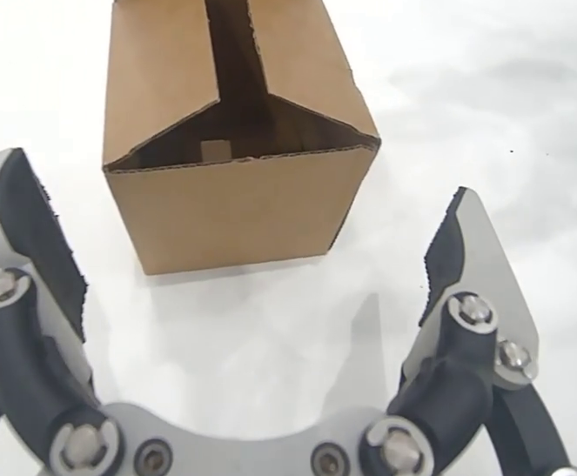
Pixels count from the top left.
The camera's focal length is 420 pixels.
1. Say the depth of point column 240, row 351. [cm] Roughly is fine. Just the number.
18
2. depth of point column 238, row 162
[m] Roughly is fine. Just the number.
0.12
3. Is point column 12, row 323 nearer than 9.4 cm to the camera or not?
Yep
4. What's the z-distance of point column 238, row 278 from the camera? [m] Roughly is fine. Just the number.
0.19
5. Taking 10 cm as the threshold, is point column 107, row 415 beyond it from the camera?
Nope
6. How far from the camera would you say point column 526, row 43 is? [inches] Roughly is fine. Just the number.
11
